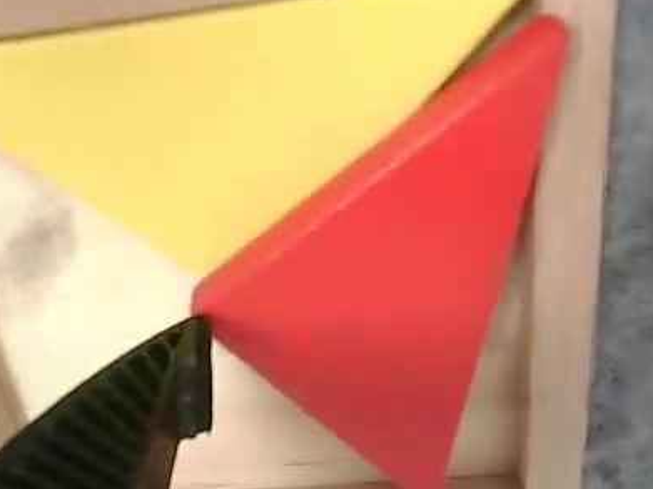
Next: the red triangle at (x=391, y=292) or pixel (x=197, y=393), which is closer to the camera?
Pixel (x=197, y=393) is nearer the lens.
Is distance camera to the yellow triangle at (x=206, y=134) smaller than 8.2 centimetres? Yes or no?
No.
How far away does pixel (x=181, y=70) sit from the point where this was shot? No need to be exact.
Estimated at 12 centimetres.
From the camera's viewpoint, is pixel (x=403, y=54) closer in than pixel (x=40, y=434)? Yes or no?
No.
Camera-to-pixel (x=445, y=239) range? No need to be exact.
About 13 centimetres.
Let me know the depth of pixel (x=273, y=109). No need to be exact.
It's roughly 13 centimetres from the lens.
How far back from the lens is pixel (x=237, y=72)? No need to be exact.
Maybe 12 centimetres.
